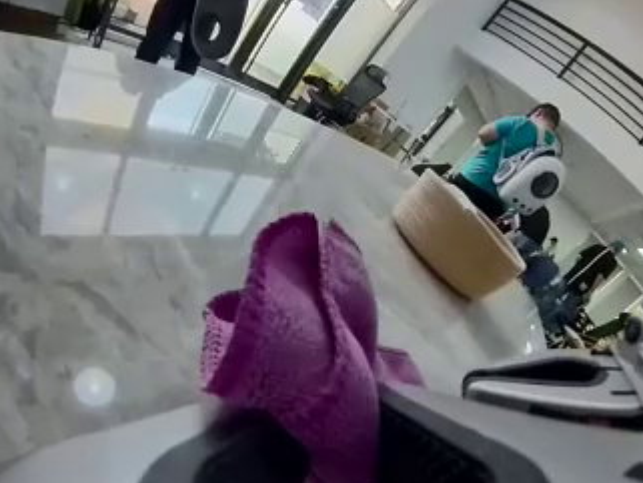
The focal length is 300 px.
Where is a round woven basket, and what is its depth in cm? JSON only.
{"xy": [457, 241], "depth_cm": 38.3}
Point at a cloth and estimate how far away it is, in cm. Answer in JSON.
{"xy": [515, 135], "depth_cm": 171.3}
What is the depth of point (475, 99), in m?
6.092
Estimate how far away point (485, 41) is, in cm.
419.8
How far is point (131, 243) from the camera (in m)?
0.153
